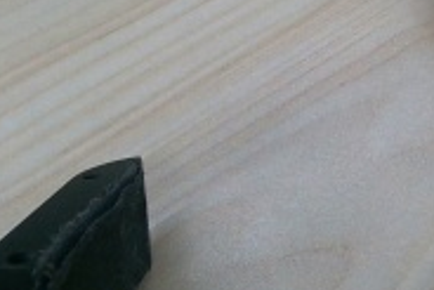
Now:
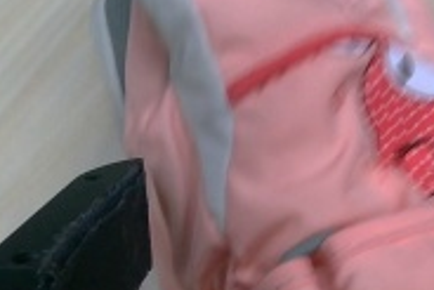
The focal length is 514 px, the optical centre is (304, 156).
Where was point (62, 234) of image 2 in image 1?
on the gripper
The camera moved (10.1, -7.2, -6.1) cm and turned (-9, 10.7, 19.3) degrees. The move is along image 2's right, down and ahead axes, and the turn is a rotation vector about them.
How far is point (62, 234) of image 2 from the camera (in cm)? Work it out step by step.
Same point in image 1: it moves with the camera, so can't triangulate
Estimated depth ~ 6.9 cm
